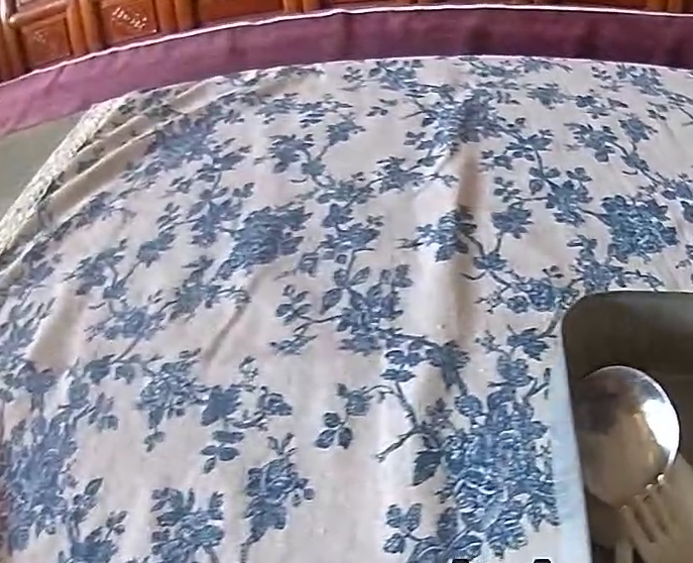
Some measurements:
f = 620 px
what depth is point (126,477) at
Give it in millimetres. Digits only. 271
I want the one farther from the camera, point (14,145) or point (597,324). point (14,145)
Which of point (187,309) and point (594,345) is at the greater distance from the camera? point (187,309)
